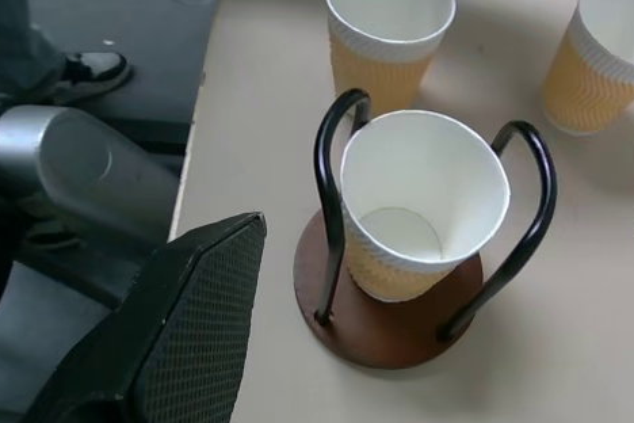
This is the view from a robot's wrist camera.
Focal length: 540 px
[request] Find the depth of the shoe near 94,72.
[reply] The depth of the shoe near 94,72 is 1166 mm.
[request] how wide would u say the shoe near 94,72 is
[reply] The breadth of the shoe near 94,72 is about 94 mm.
